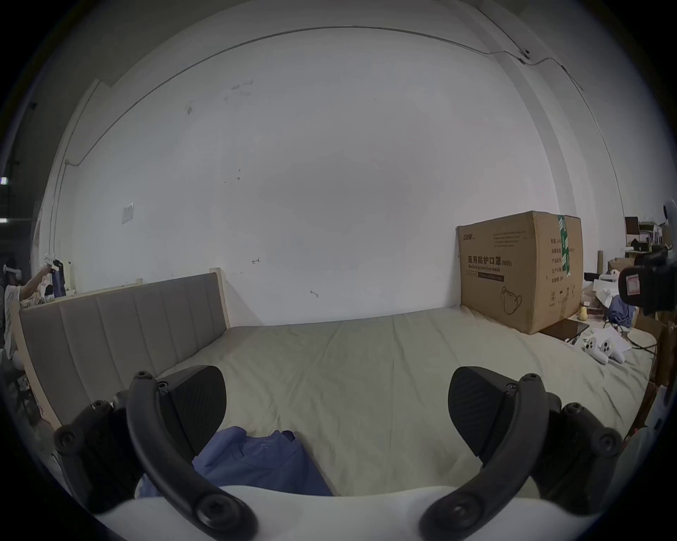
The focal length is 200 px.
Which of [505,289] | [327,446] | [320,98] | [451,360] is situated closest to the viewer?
[327,446]

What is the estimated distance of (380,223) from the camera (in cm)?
112.1

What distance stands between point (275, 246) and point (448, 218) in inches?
42.43

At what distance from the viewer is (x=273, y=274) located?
114.8cm

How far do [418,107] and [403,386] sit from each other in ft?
5.339

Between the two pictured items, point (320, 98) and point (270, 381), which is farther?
point (320, 98)

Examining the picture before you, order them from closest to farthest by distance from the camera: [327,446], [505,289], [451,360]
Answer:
[327,446] < [451,360] < [505,289]

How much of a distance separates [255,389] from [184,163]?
5.282 ft

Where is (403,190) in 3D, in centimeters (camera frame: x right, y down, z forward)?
(39.0, -48.9, 110.1)

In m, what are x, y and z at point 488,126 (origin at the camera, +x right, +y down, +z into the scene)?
(1.202, -1.166, 1.017)

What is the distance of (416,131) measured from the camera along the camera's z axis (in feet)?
3.472

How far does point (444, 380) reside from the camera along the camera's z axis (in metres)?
0.456

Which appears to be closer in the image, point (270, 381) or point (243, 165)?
point (270, 381)

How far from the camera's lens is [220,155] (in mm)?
1086

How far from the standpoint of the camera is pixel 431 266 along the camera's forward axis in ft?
3.737

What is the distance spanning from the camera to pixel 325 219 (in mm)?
1122

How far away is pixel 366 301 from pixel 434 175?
2.956 ft

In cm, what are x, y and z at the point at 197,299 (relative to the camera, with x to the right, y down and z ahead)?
(-72.8, 14.3, 86.3)

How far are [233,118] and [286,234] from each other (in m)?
1.030

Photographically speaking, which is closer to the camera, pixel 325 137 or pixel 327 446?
pixel 327 446

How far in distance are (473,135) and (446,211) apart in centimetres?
71.5

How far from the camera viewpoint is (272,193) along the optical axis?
1.110 metres

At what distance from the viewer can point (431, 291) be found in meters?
1.151
